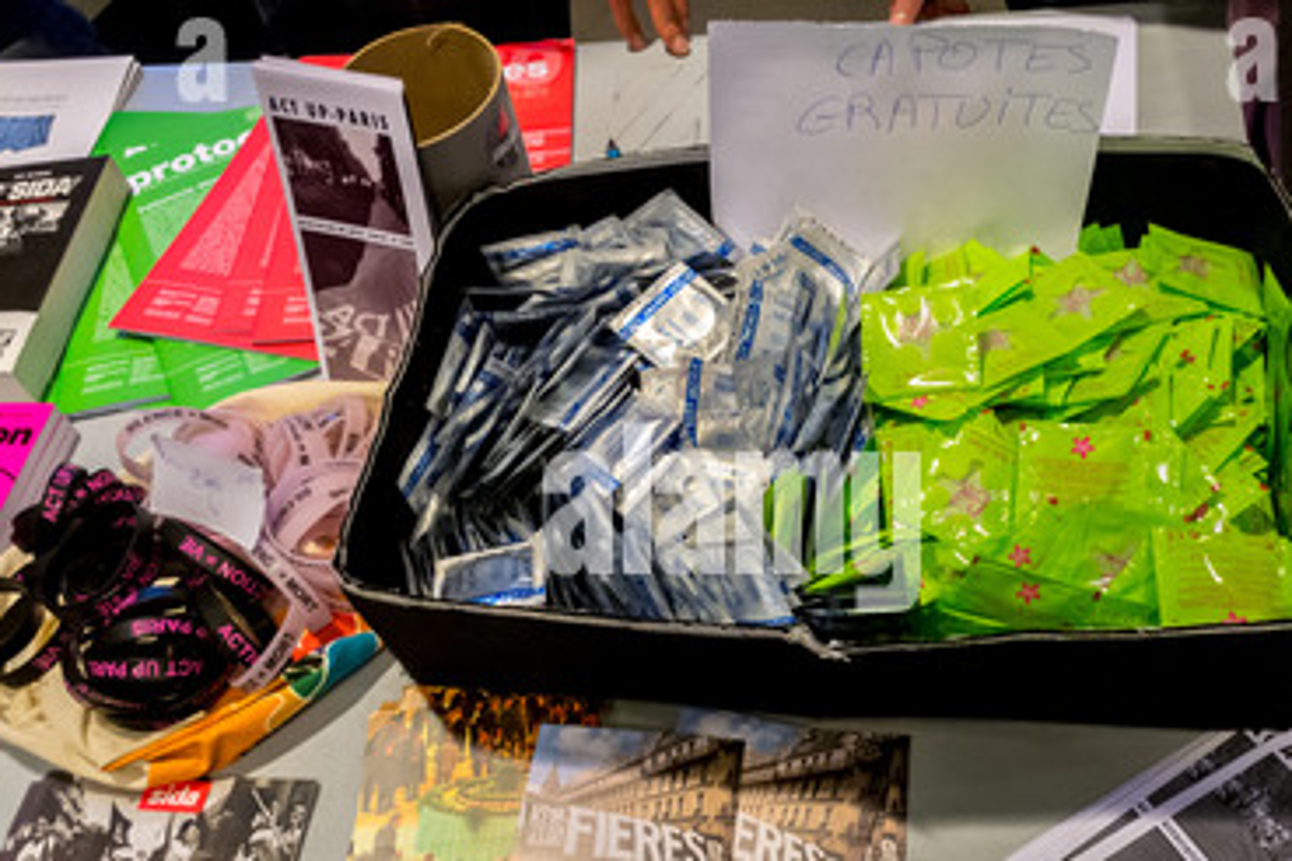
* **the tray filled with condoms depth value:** 683 mm
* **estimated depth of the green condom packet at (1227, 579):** 625 mm
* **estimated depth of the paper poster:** 704 mm
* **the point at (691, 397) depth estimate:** 687 mm
